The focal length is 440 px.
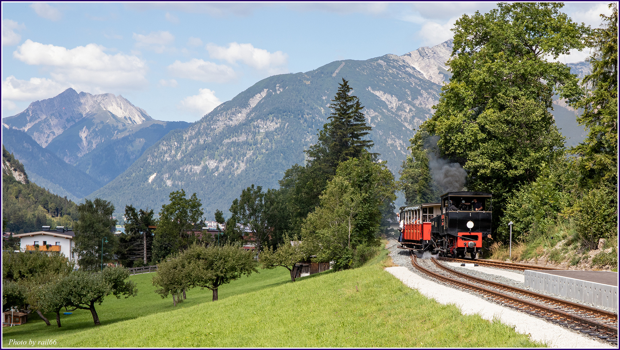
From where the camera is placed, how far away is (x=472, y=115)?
39.5 metres

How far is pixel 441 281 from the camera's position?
2098 centimetres

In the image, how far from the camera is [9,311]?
4312 centimetres

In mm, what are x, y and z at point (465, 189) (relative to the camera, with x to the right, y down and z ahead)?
(13968, 1324, 39938)

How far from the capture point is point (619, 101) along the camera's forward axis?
10812 mm

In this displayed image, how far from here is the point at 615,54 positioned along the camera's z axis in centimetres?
2350

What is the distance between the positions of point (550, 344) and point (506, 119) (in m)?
28.9

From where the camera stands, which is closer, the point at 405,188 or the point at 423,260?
the point at 423,260

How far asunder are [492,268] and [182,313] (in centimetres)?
2018

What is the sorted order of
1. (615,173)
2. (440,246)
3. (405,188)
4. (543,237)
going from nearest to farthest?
(615,173), (543,237), (440,246), (405,188)

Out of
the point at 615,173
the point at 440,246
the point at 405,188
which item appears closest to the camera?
the point at 615,173

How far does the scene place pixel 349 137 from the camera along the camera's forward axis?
67.3 meters

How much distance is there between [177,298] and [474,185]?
37.0m

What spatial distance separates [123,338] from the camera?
24.6 metres

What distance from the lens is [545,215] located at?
30.9m

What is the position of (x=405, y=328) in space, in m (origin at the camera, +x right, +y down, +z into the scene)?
(2.83, 4.53, 13.10)

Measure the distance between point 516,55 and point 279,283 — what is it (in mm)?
38316

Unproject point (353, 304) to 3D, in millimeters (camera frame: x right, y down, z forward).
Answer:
(1812, 5349, 18422)

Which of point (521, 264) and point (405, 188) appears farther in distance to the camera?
point (405, 188)

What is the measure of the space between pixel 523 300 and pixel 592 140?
15.1 metres

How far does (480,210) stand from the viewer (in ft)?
101

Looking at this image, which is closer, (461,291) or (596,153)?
(461,291)

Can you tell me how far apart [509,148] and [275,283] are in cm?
3527
